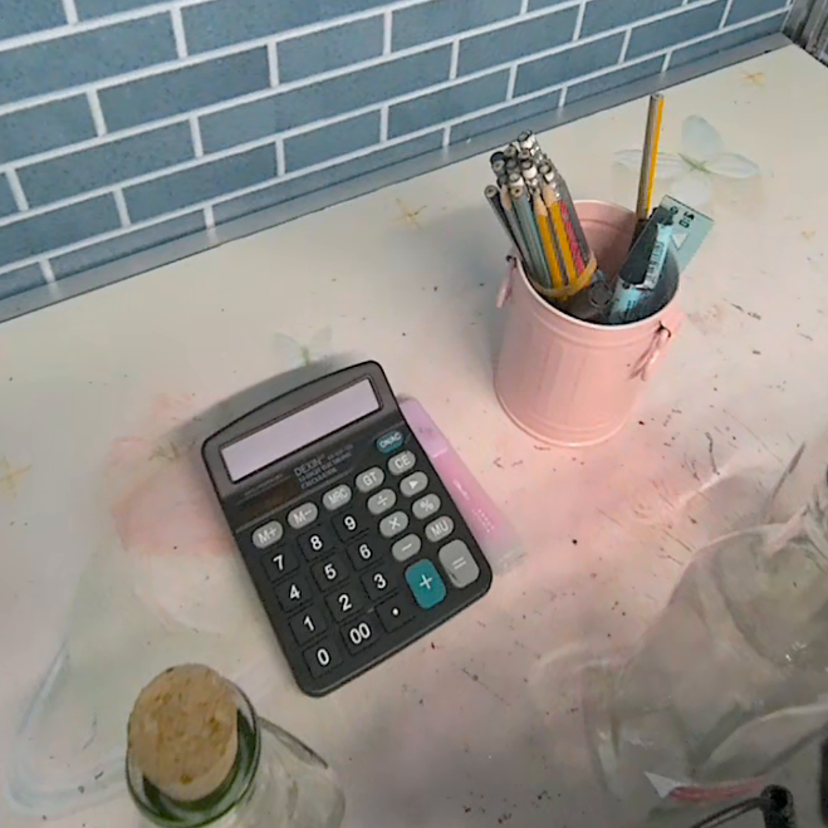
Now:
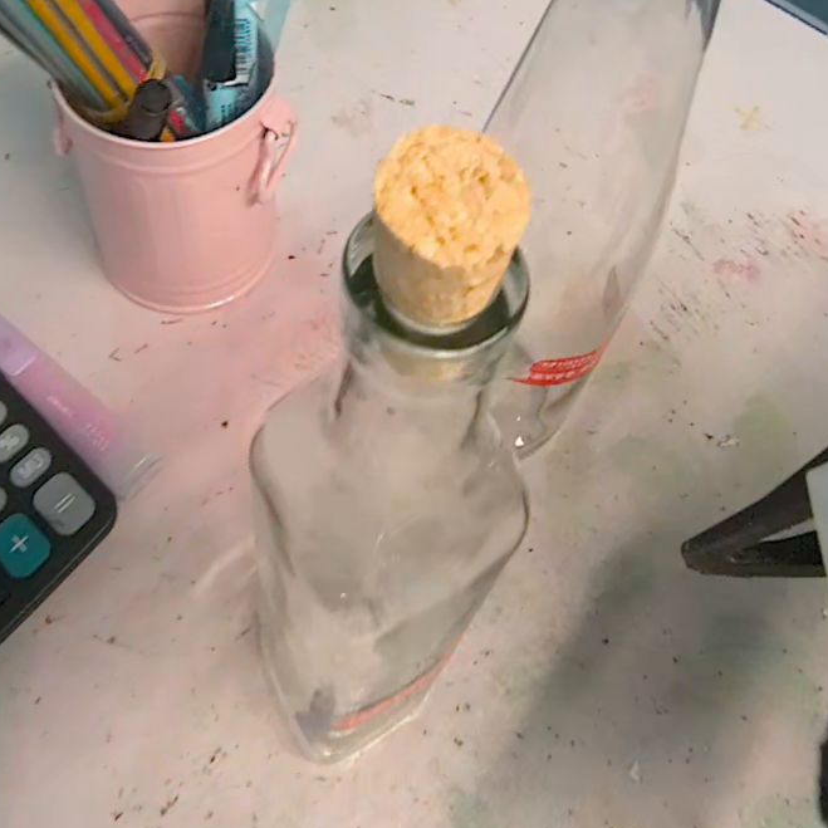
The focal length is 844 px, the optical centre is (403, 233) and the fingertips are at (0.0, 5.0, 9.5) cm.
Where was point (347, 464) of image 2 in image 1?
[772, 593]
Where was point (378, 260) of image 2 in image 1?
out of view
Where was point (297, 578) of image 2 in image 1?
[650, 687]
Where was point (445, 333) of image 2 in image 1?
out of view
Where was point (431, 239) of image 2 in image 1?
out of view
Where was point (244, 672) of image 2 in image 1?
[570, 740]
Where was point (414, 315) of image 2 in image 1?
out of view
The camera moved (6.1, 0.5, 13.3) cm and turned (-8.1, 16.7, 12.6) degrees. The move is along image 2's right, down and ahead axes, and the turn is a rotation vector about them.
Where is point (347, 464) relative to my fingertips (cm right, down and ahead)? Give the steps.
Match in image 1: (772, 593)
Lens distortion: small
Without the rotation = (772, 593) rotated by (8.1, -16.7, -12.6) degrees = (545, 384)
Shift in x = 545 - 347 = 198 px
Pixels from centre = 545 - 403 = 142 px
Depth = (focal length × move right - pixels from centre × move ahead) / shift = (844 × 6.1 - 142 × 13.3) / 198 = (5148.4 - 1888.6) / 198 = 3259.8 / 198 = 16.5 cm
Right of the camera ≈ -1.1 cm
Down from the camera ≈ 4.2 cm
Offset = (right, down, depth) - fingertips = (-1.1, 4.2, 16.5) - (0.0, 5.0, 9.5) = (-1.1, -0.8, 7.0) cm
Is that point where the fingertips would close? no
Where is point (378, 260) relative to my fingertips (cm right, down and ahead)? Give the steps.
Match in image 1: out of view, so can't triangulate
Estimated depth ≈ 12.5 cm
Right of the camera = (x - centre x) × depth / focal length = (378 - 403) × 12.5 / 844 = -0.4 cm
Down from the camera = (y - centre y) × depth / focal length = (260 - 233) × 12.5 / 844 = 0.4 cm
Offset = (right, down, depth) - fingertips = (-0.4, 0.4, 12.5) - (0.0, 5.0, 9.5) = (-0.4, -4.6, 3.0) cm
Is that point where the fingertips would close? no
